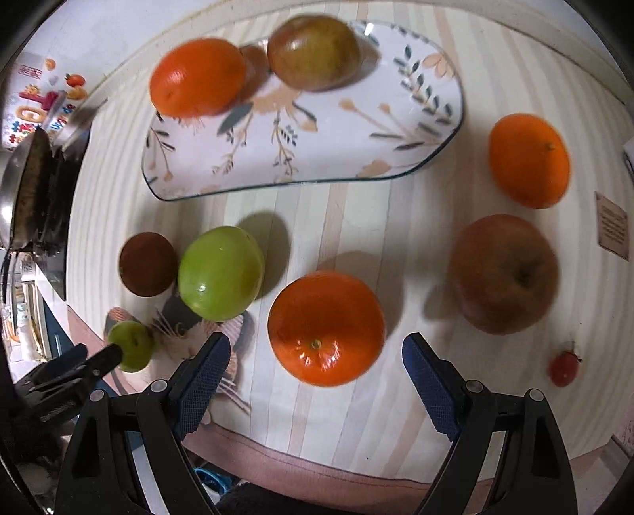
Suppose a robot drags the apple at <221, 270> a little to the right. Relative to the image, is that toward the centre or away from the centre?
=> Toward the centre.
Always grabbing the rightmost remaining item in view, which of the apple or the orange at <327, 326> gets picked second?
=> The apple.
